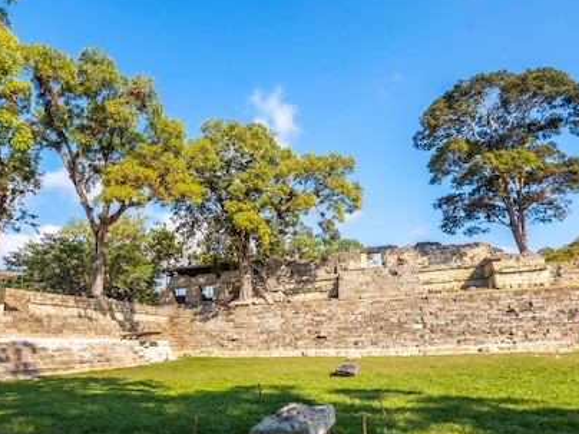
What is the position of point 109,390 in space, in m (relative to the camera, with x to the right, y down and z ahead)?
(-3.55, 3.41, 7.55)

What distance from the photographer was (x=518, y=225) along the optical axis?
27.2m

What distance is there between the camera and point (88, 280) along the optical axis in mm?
29136

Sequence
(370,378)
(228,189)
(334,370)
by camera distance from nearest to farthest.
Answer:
(370,378) < (334,370) < (228,189)

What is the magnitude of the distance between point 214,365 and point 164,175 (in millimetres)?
9197

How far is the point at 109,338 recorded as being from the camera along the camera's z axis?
1585 centimetres

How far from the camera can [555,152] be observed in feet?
87.9

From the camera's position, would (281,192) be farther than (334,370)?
Yes

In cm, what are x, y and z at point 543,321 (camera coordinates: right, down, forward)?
(900, 379, 1599)

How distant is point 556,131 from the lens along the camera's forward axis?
27577mm

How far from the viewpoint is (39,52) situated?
637 inches

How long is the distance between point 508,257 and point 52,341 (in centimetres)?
2345

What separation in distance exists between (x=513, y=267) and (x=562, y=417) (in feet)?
69.2

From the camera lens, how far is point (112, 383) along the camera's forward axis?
28.8 ft

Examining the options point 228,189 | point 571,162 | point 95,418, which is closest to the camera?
point 95,418

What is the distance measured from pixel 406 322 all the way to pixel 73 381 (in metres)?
12.8

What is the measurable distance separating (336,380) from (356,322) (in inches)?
348

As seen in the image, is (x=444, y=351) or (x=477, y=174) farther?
(x=477, y=174)

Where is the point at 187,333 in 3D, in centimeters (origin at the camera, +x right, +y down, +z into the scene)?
(-523, 586, 1990)

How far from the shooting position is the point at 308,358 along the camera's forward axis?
51.0ft

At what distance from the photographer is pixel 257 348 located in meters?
18.5

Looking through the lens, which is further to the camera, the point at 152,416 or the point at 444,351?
the point at 444,351

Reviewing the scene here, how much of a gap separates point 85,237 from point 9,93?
71.1 feet
